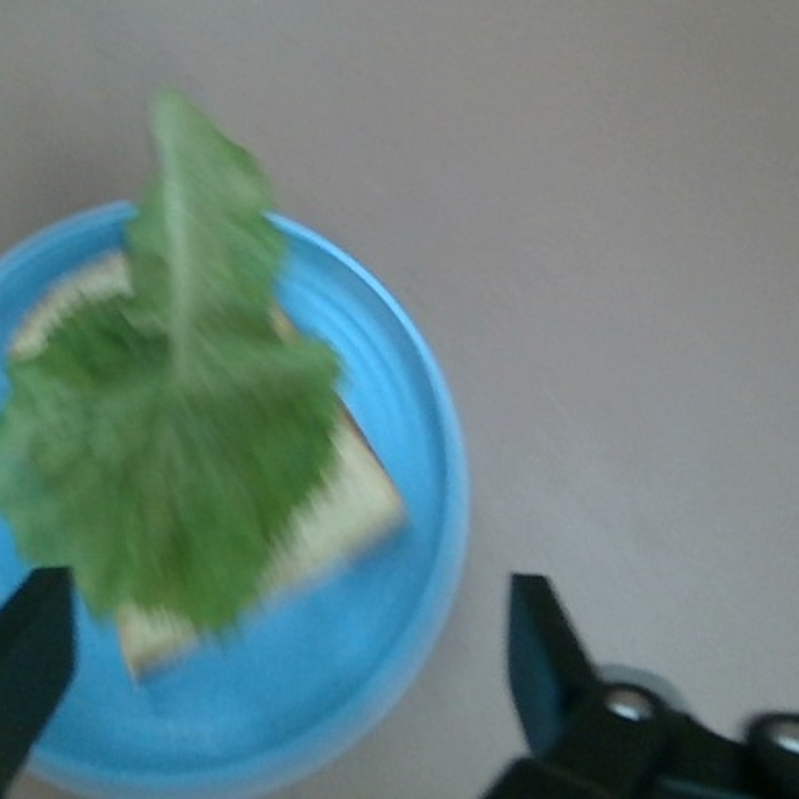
I want to touch the crinkled green lettuce leaf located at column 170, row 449. How should I move, in my own frame (inches)?
left by 1.9, up by 0.1, forward by 3.9

